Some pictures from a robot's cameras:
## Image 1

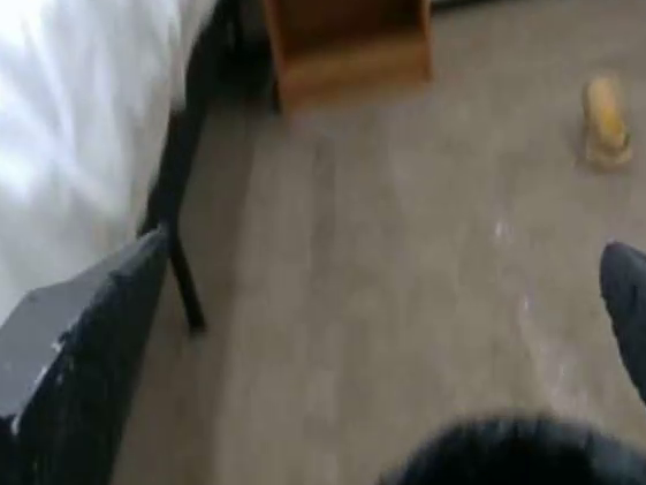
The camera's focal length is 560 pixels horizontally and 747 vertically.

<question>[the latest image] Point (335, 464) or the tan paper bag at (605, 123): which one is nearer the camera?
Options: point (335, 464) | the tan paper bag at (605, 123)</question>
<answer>point (335, 464)</answer>
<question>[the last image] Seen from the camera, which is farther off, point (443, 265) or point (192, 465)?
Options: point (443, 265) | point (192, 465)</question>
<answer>point (443, 265)</answer>
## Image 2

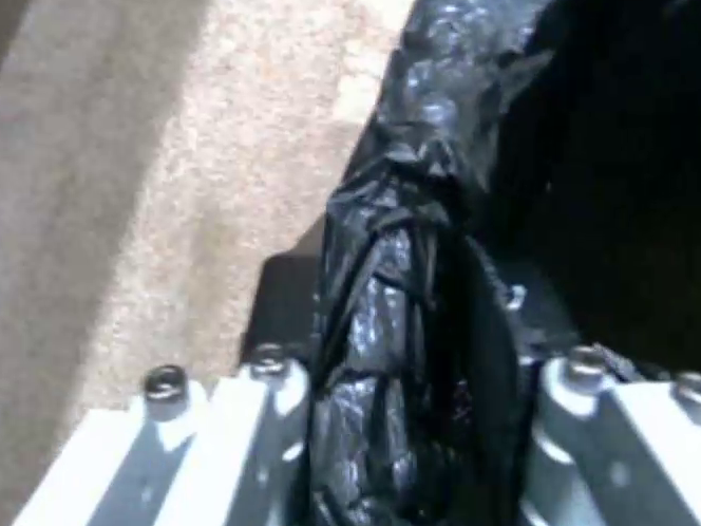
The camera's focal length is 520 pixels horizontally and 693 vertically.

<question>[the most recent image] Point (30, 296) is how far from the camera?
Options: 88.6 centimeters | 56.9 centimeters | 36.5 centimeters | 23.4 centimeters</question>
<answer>36.5 centimeters</answer>
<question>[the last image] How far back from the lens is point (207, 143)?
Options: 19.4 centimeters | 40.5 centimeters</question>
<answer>40.5 centimeters</answer>
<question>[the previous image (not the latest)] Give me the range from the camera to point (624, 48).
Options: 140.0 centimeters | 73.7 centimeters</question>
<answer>140.0 centimeters</answer>
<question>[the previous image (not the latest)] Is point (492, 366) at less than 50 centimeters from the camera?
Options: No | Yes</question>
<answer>No</answer>
